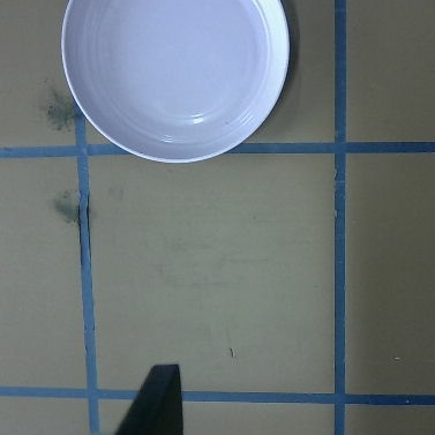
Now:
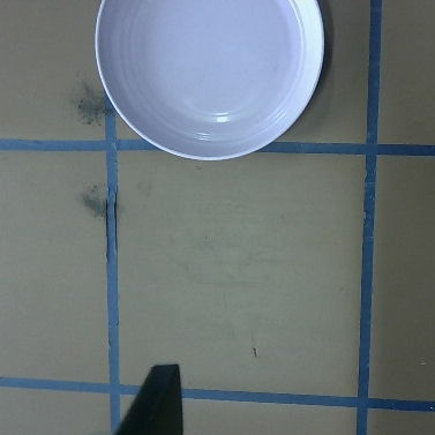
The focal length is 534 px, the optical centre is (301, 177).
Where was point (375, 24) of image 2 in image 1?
[340, 24]
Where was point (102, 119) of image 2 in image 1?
[71, 124]
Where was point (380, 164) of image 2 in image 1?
[349, 162]
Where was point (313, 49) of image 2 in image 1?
[279, 49]
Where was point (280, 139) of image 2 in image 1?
[250, 139]
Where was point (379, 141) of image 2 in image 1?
[347, 139]
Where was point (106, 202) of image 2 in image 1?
[78, 208]
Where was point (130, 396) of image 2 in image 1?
[112, 400]
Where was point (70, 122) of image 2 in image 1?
[40, 129]
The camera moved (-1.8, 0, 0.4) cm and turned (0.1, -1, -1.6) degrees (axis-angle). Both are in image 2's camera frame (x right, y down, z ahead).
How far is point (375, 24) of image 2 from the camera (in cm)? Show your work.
Match in image 1: (340, 24)
Lens distortion: small
With the camera's turn undone = (340, 24) rotated by (-0.1, 1, 1.6) degrees = (354, 26)
Shift in x = 354 - 375 = -21 px
Pixels from centre = 354 - 301 = 53 px
Depth = (focal length * move right - pixels from centre * move ahead) / shift = (534 * (-1.8) - 53 * 0.4) / (-21) = (-961.2 - 21.2) / (-21) = -982.4 / (-21) = 46.8 cm
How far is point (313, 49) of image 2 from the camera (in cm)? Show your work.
Match in image 1: (279, 49)
Lens distortion: small
With the camera's turn undone = (279, 49) rotated by (-0.1, 1, 1.6) degrees = (292, 50)
Shift in x = 292 - 313 = -21 px
Pixels from centre = 292 - 301 = -9 px
Depth = (focal length * move right - pixels from centre * move ahead) / shift = (534 * (-1.8) - (-9) * 0.4) / (-21) = (-961.2 - (-3.6)) / (-21) = -957.6 / (-21) = 45.6 cm
